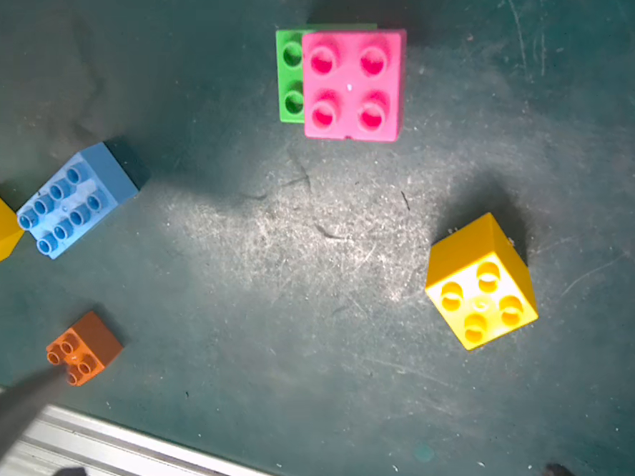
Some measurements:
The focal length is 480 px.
Q1. Looking at this photo's reflection in a mirror, which side of the picture is the blue brick @ (89, 186) on, right or left? Answer in JSON.
A1. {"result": "right"}

Q2. Starting at the blue brick @ (89, 186) in the picture, which direction, left or right, leads horizontally to the green brick @ (289, 37)? Answer in JSON.
A2. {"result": "right"}

Q3. If this photo were printed on clear film and viewed from the front, would the green brick @ (289, 37) be on the left or right of the yellow brick @ (480, 290)? Answer in JSON.
A3. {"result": "left"}

